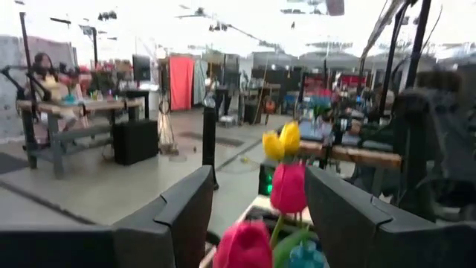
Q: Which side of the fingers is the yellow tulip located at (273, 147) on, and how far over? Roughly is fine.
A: 0.04 m to the right
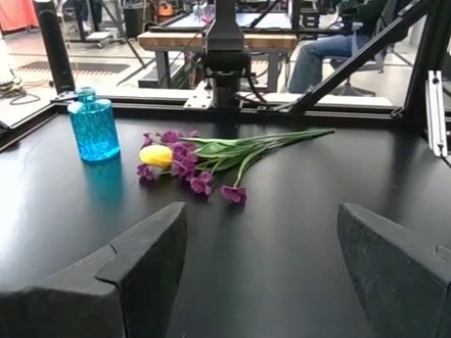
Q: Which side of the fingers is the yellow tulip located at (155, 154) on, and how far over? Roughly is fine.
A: 0.13 m to the left
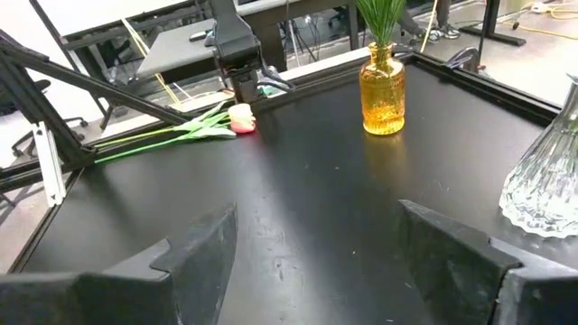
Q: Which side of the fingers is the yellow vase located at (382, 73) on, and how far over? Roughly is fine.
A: 0.11 m to the right
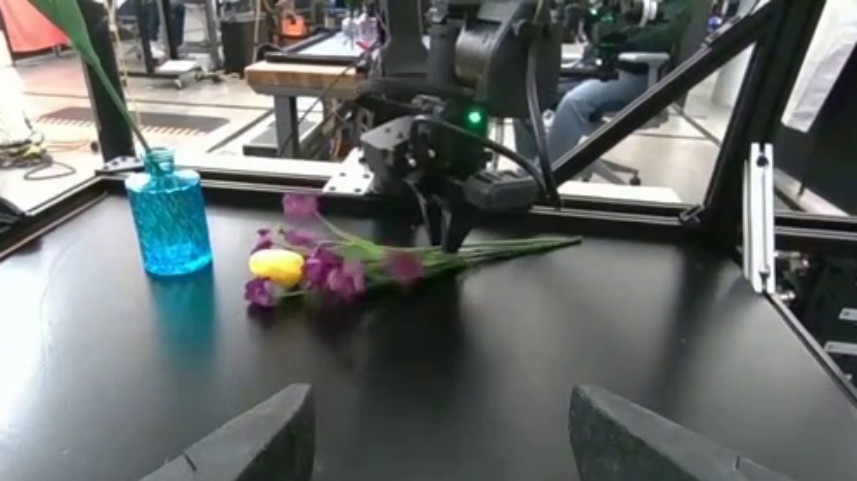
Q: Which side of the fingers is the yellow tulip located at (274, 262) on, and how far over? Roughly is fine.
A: 0.12 m to the left
